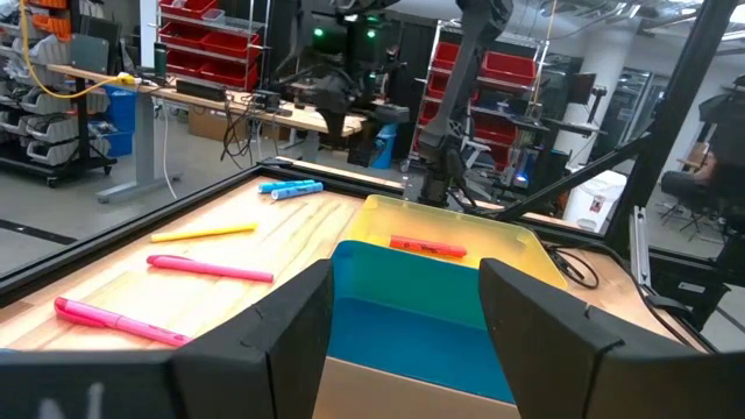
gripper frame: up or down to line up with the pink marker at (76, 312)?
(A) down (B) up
A
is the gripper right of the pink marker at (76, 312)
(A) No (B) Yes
B
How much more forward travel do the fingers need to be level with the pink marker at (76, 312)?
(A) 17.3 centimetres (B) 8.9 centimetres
A
